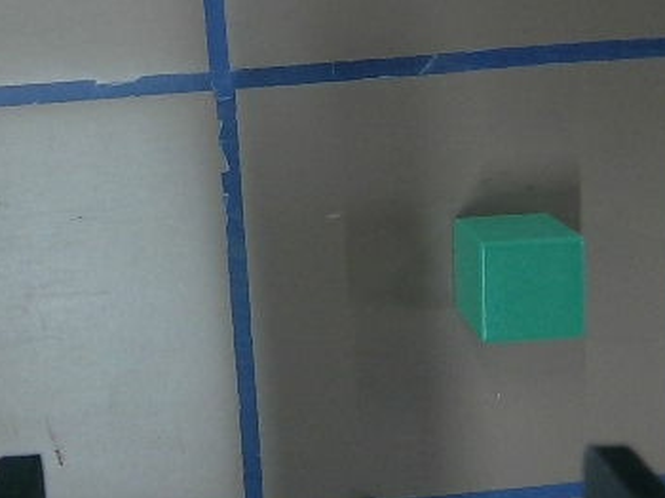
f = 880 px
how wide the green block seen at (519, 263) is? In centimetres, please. Somewhere near 6.2 cm.
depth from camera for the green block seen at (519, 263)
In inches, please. It's about 16.1 in away.
